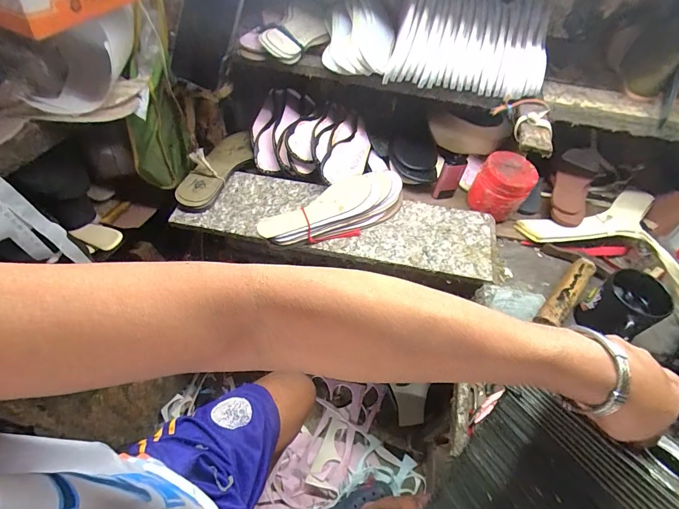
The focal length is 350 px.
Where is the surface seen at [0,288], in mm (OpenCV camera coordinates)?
(-162, 16, 168)

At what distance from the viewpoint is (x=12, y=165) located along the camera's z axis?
1.756 ft

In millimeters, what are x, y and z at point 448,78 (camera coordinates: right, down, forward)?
(179, -290, 580)

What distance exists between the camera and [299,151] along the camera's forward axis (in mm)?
671

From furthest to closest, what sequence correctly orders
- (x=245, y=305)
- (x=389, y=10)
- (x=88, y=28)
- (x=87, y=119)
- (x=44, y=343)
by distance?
(x=389, y=10) → (x=87, y=119) → (x=88, y=28) → (x=245, y=305) → (x=44, y=343)

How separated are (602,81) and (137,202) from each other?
38.29 inches

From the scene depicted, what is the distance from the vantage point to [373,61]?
71.2 cm

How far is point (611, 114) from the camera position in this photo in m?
0.589

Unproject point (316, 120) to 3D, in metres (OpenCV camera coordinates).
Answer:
(-0.046, -0.272, 0.717)

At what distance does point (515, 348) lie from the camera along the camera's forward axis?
0.239m

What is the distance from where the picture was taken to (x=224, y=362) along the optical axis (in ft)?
0.754

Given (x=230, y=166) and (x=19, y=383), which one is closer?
(x=19, y=383)

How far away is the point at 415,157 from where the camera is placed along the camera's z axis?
833 millimetres

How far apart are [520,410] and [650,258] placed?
0.495 metres

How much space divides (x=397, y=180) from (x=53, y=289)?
57.2 cm

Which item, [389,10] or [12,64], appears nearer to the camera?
[12,64]

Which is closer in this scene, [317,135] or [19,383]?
[19,383]

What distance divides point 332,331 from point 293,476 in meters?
0.897

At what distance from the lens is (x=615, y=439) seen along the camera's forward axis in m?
0.267

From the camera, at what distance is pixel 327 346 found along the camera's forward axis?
9.07 inches

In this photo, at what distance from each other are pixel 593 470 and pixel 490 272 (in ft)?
1.144

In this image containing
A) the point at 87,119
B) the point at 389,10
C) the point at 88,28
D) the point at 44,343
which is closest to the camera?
the point at 44,343

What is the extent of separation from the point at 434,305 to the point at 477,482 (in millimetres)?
230
